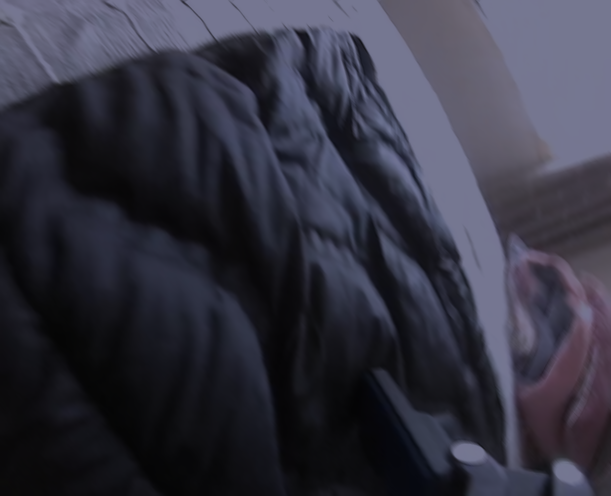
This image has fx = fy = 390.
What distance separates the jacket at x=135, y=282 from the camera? 7 centimeters
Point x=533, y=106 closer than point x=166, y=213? no
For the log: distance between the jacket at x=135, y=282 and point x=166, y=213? 2 centimeters
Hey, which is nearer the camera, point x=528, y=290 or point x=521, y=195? point x=528, y=290
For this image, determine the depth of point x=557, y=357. 94 centimeters
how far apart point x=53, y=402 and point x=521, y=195 265 centimeters
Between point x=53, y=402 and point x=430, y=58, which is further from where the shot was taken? point x=430, y=58
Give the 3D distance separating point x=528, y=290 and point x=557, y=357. 32 centimeters
